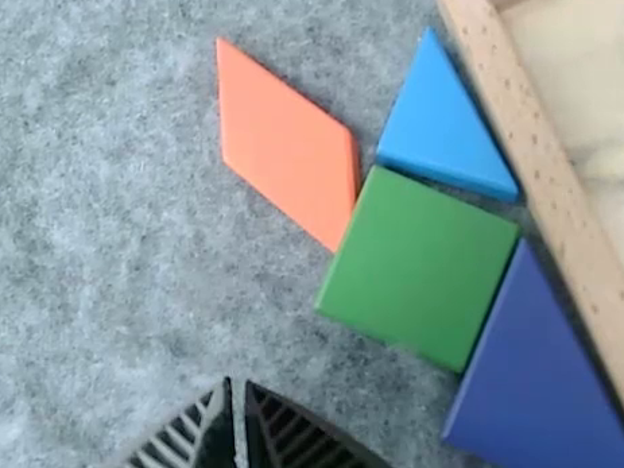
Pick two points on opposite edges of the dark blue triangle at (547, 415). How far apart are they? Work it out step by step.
Physical span ≈ 2.7 cm
Edges: (476, 454), (605, 385)
Span in the image = sqrt((605 - 476)^2 + (454 - 385)^2) = 146 px
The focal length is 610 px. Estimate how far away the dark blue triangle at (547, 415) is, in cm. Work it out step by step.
Distance = focal length * physical span / span in the image = 610 * 2.7 / 146 = 11.3 cm
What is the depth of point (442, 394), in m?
0.128
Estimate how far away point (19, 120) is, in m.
0.154
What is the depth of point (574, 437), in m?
0.113
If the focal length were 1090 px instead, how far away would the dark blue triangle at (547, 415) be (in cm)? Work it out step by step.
Distance = focal length * physical span / span in the image = 1090 * 2.7 / 146 = 20.2 cm
